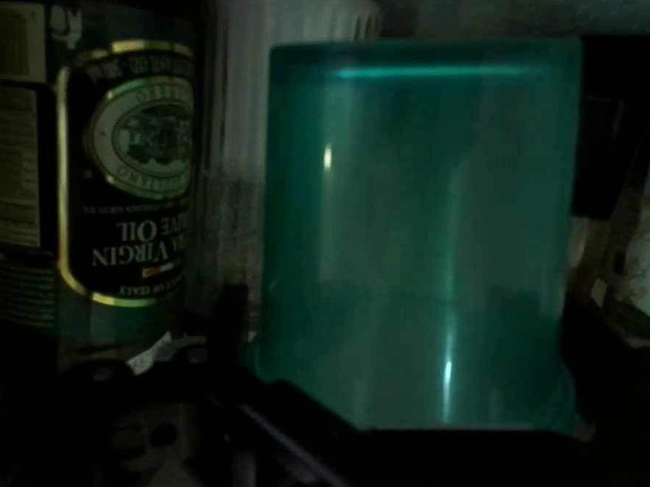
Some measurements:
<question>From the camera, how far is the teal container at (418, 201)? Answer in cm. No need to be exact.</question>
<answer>The camera is 14 centimetres from the teal container at (418, 201).</answer>
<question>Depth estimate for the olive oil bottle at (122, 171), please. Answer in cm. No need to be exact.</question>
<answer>Its depth is about 15 centimetres.</answer>
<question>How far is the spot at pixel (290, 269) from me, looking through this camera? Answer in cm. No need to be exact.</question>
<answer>That's 15 centimetres.</answer>
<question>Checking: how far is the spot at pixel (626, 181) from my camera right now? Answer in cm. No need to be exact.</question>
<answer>About 25 centimetres from the camera.</answer>
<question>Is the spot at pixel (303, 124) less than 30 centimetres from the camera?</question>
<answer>yes</answer>
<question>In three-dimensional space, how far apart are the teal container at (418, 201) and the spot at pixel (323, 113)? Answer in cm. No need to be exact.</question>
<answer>Roughly 3 centimetres.</answer>
